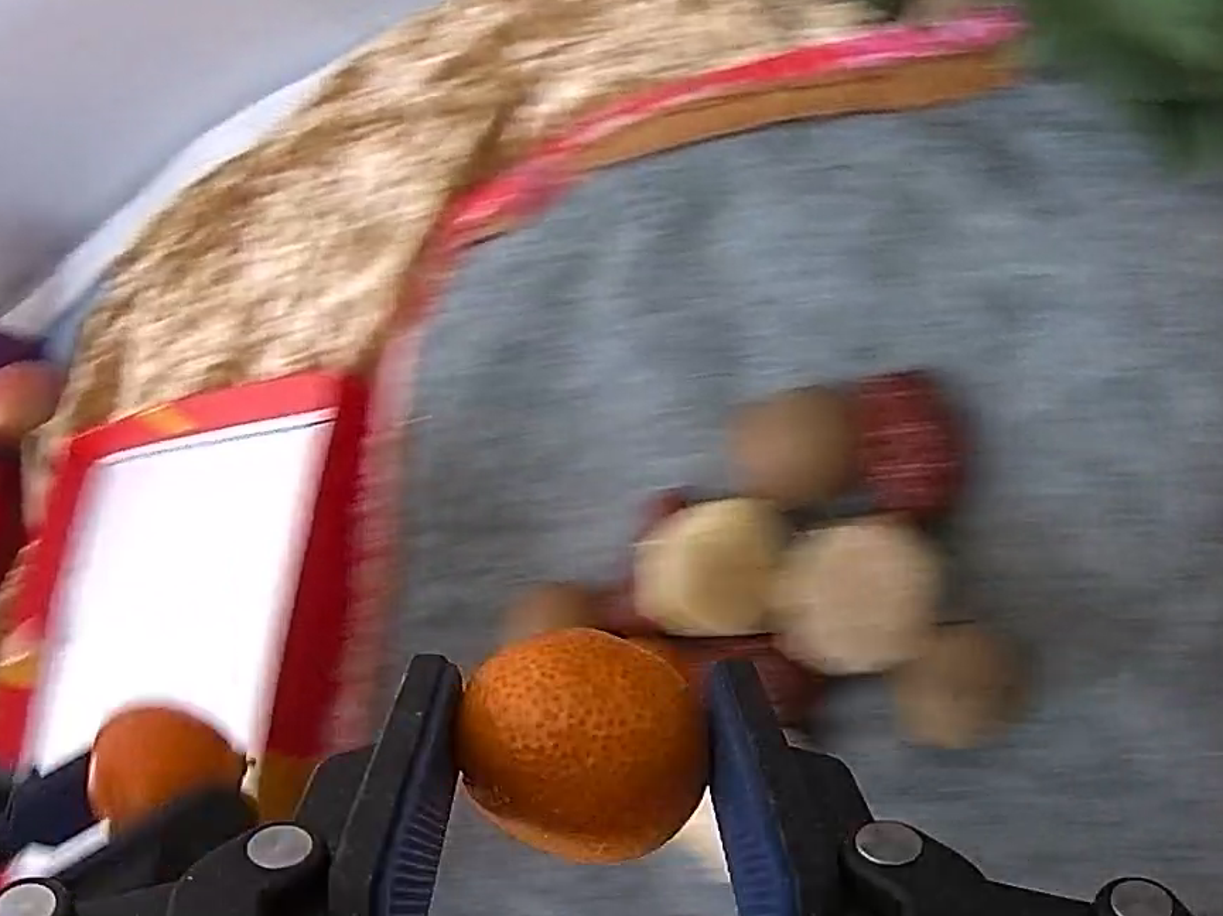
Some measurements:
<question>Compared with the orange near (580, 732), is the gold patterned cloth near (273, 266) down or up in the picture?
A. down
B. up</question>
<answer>B</answer>
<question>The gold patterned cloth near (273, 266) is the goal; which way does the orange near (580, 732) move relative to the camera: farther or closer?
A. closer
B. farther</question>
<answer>B</answer>
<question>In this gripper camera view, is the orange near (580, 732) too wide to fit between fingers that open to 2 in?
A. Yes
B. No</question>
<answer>B</answer>
